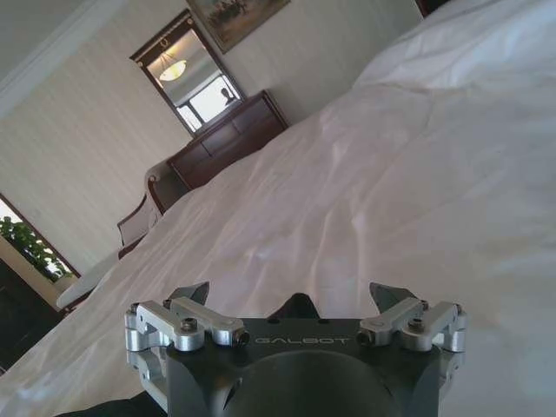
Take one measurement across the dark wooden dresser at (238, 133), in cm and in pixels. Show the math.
True size: about 115.0 cm
Endpoints: (178, 175), (277, 107)
Size in pixels = sqrt((277 - 178)^2 + (175 - 107)^2) = 120 px
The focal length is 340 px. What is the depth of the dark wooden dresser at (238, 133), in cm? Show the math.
Depth = focal length * true size / size in pixels = 340 * 115.0 / 120 = 325.8 cm
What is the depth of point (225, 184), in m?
1.231
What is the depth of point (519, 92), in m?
0.417
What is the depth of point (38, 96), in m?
3.592
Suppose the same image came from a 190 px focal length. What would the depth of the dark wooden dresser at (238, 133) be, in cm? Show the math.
Depth = focal length * true size / size in pixels = 190 * 115.0 / 120 = 182.1 cm
